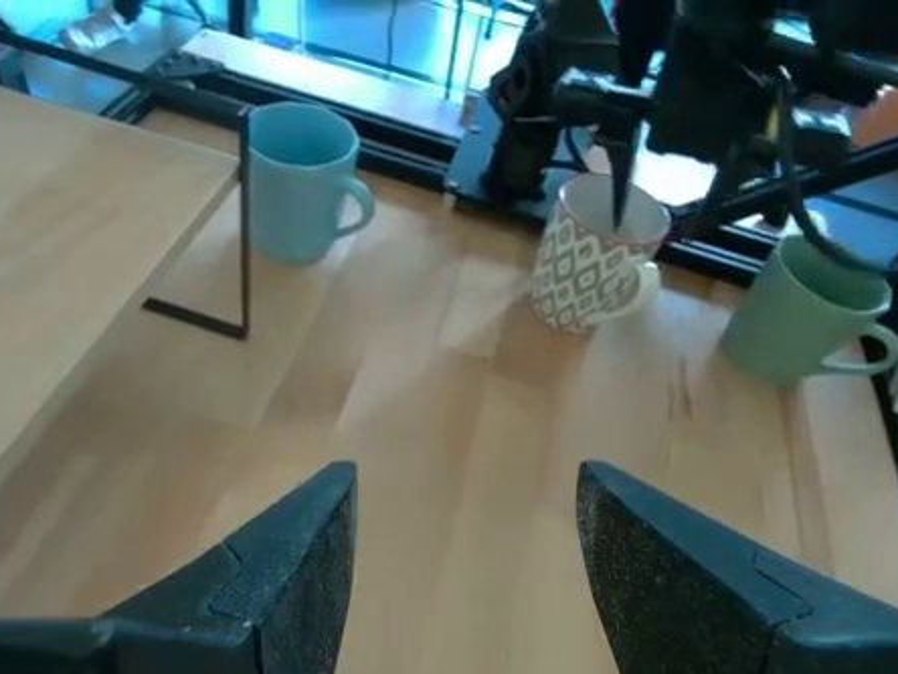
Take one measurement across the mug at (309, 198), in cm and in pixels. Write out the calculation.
True span ≈ 12.1 cm
Edge pixels: (299, 105), (317, 259)
Span in pixels = √((317 - 299)² + (259 - 105)²) = 155 px
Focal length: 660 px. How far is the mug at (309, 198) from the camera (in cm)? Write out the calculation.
Distance from the camera = focal length × true span / span in pixels = 660 × 12.1 / 155 = 51.5 cm
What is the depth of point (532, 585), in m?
0.400
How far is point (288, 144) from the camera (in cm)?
52.3
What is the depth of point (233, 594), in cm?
6.3
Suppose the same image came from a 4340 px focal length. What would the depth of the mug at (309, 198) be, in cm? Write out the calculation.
Distance from the camera = focal length × true span / span in pixels = 4340 × 12.1 / 155 = 338.8 cm
